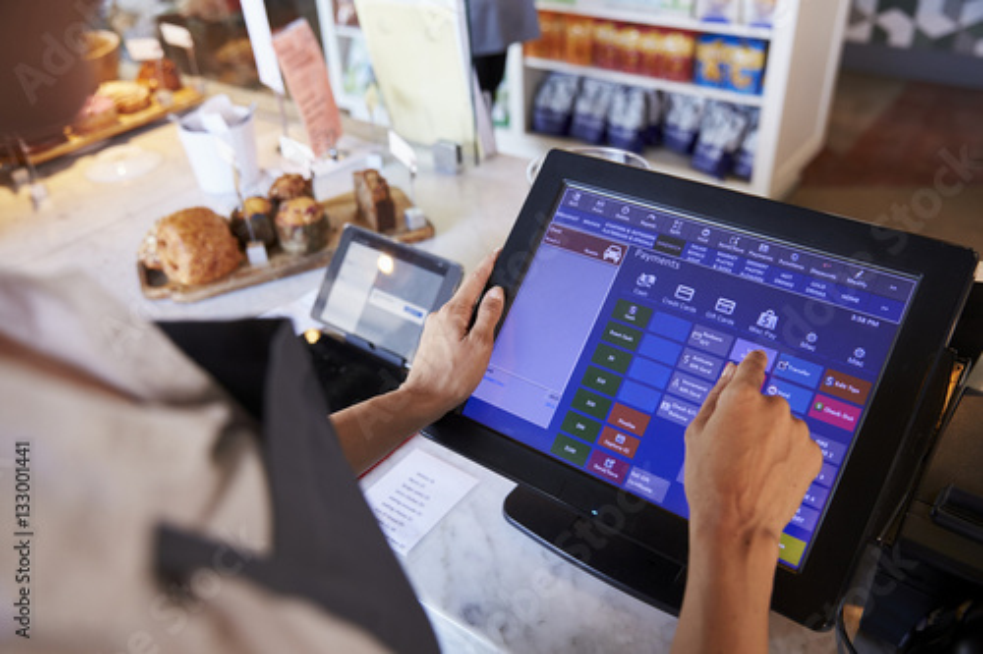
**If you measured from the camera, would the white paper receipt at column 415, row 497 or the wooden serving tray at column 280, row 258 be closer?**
That's the white paper receipt.

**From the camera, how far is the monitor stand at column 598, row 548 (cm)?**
The camera is 92.9 cm from the monitor stand at column 598, row 548.

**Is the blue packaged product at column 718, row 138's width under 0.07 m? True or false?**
False.

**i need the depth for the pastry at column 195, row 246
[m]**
1.276 m from the camera.

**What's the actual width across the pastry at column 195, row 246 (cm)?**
Probably around 9.4 cm.

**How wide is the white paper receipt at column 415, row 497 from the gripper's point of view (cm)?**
Looks like 8.8 cm.

